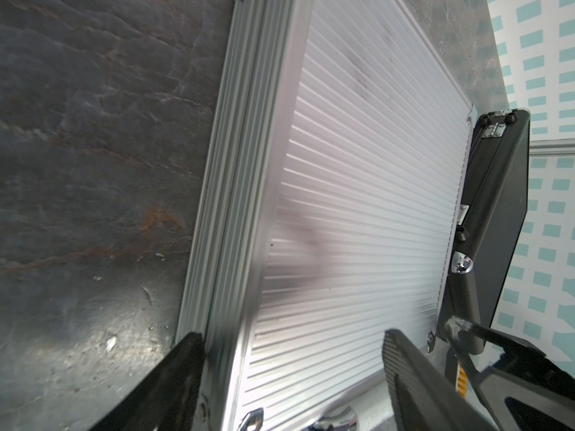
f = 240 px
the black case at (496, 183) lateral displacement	right 24.9 centimetres
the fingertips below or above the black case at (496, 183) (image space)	below
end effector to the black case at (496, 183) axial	21.5 centimetres
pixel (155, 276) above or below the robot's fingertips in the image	above
